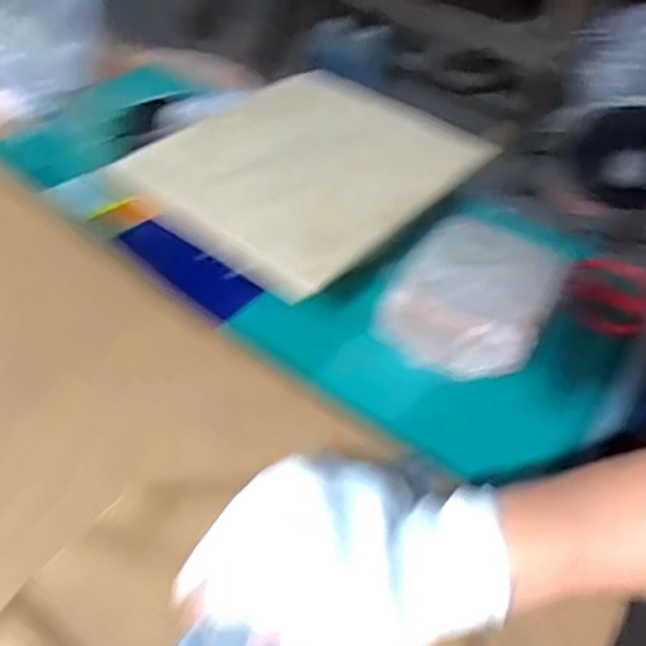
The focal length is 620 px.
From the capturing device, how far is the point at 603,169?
5.689 feet

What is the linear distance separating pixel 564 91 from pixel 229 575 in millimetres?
1994

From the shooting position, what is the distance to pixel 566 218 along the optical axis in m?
1.745

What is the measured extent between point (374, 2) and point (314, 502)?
2.068 m

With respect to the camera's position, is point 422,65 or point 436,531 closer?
point 436,531

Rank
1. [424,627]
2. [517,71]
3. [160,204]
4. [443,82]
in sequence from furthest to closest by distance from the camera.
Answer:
[443,82]
[517,71]
[160,204]
[424,627]

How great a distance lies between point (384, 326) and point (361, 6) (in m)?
1.896

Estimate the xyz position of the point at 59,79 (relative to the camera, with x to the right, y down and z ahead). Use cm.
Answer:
(-33.0, -30.6, 78.2)

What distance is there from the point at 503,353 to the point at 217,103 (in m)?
0.400

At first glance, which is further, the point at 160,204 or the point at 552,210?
the point at 552,210

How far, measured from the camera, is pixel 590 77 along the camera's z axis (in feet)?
5.932

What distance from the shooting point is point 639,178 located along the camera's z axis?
1673 mm

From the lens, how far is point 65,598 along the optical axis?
33.6cm

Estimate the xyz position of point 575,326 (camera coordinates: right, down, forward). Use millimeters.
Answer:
(227, 3, 561)

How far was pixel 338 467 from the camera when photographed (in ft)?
1.161

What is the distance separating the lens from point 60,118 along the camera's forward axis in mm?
725

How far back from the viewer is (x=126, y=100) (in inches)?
30.12

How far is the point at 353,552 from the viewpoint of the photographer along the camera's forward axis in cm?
30.8

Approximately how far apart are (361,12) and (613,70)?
84.5 cm

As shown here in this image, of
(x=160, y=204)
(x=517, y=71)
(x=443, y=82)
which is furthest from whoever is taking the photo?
(x=443, y=82)

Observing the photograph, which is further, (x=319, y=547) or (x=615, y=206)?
(x=615, y=206)

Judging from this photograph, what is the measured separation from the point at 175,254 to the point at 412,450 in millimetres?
268

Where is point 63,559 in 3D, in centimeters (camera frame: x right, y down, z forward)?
(-14.6, 13.3, 35.0)
